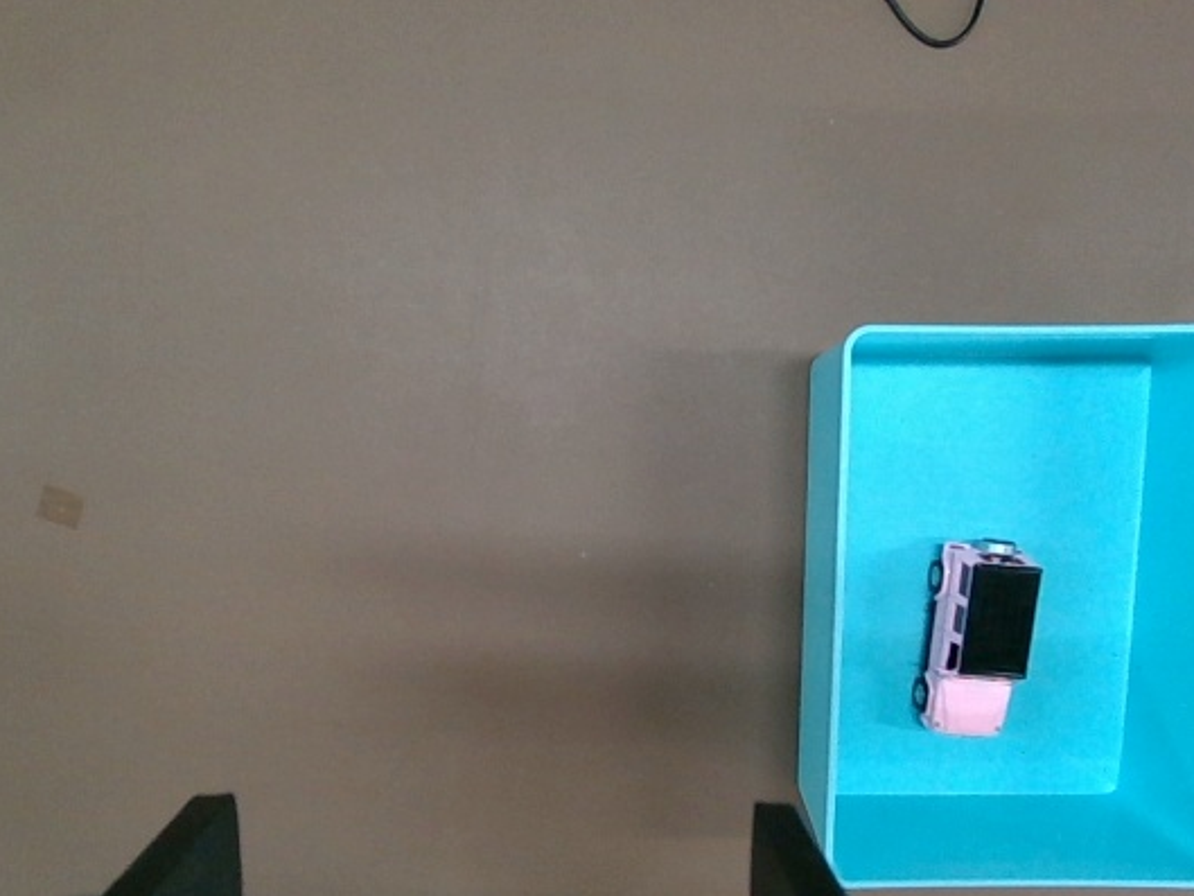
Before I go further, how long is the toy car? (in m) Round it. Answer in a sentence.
The length of the toy car is about 0.13 m.

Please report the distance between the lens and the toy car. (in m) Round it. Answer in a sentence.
The toy car has a depth from the camera of 0.53 m.

